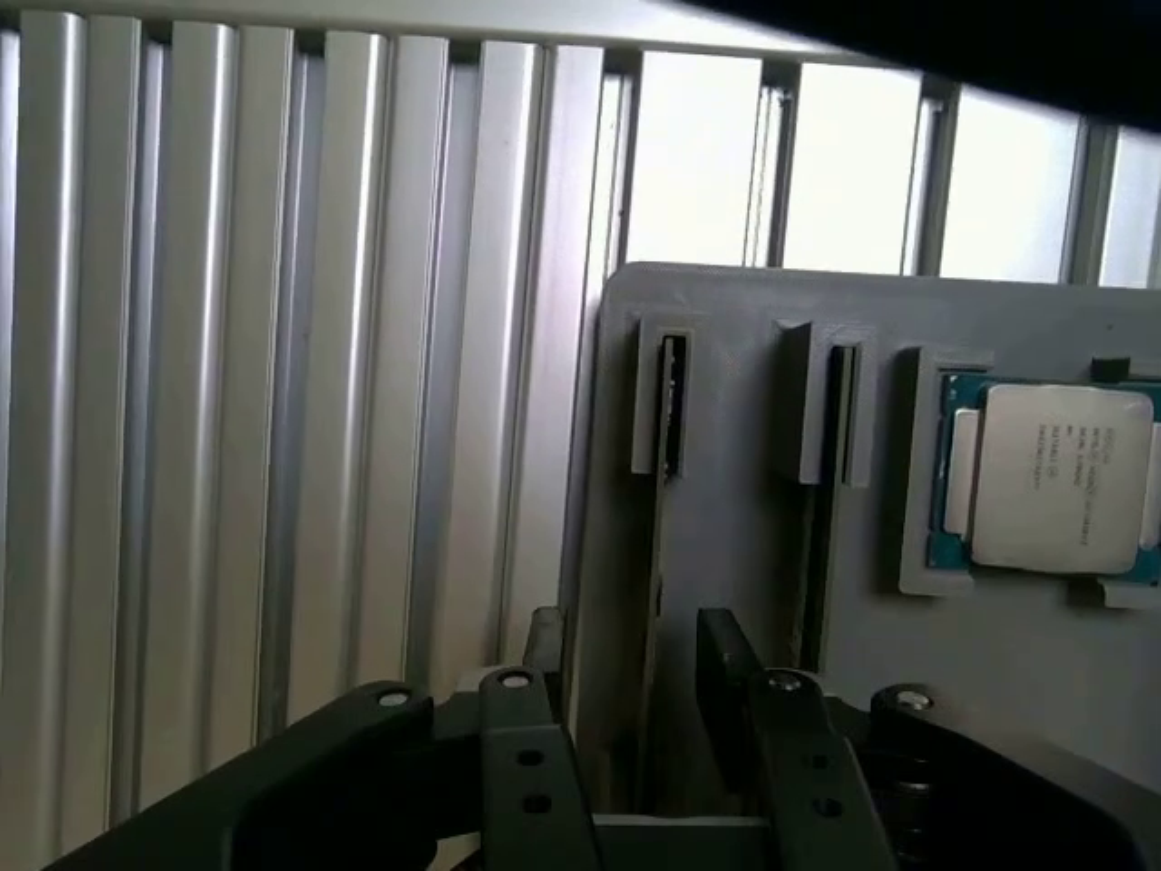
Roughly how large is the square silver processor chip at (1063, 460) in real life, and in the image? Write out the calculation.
Real size ≈ 4.2 cm
Edges: (1052, 571), (1071, 387)
Apparent size = √((1071 − 1052)² + (571 − 387)²) = 185 px
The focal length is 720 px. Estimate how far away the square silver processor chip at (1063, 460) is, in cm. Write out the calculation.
Depth = focal length × real size ÷ apparent size = 720 × 4.2 ÷ 185 = 16.3 cm
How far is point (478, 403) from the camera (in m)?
0.18
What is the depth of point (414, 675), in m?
0.19
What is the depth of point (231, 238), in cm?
18.4
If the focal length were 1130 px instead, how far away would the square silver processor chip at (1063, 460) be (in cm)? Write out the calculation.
Depth = focal length × real size ÷ apparent size = 1130 × 4.2 ÷ 185 = 25.7 cm
